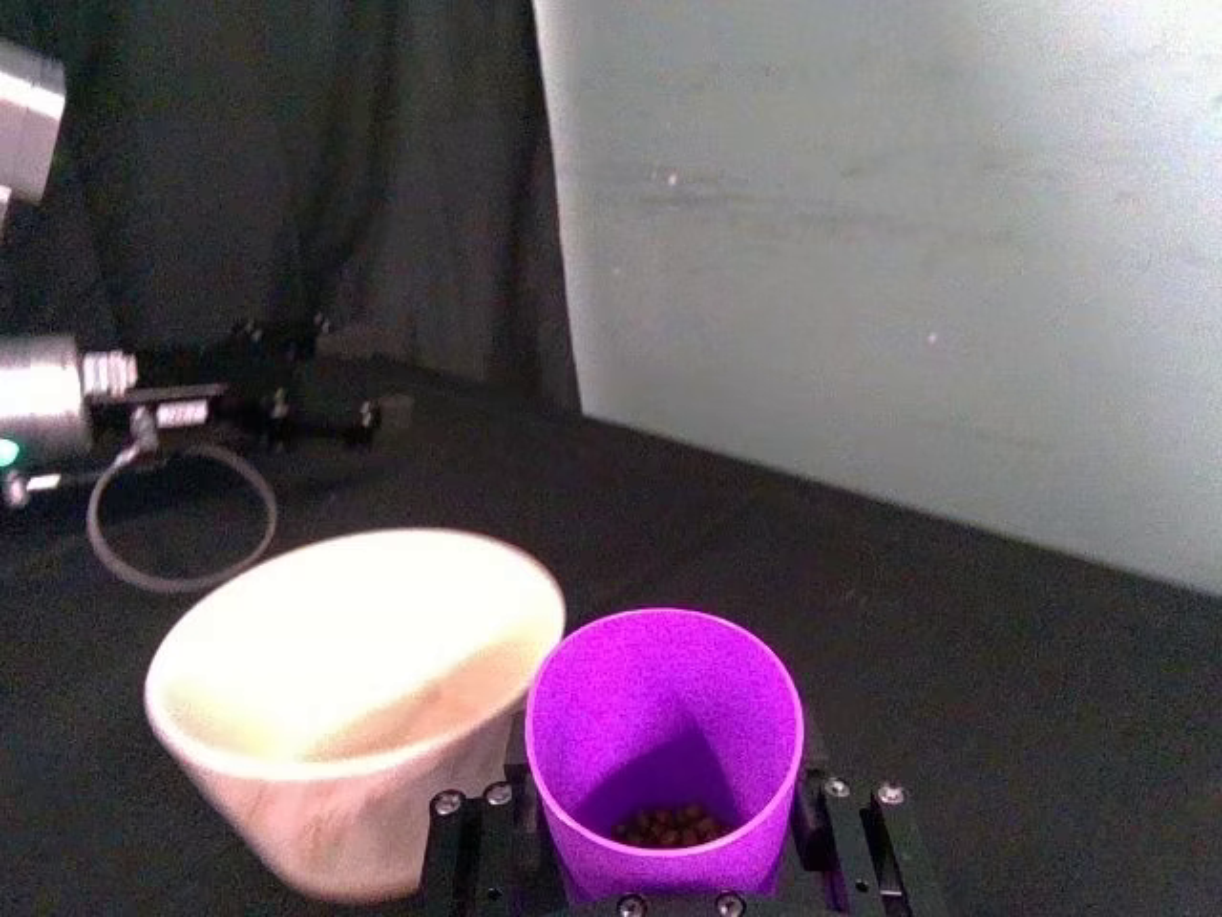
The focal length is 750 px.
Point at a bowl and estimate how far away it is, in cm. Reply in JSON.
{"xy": [342, 679], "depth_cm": 30.9}
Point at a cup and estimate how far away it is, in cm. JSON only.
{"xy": [663, 734], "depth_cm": 17.1}
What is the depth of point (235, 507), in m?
0.51
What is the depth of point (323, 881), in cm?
22.5
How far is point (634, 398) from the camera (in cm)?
102.0
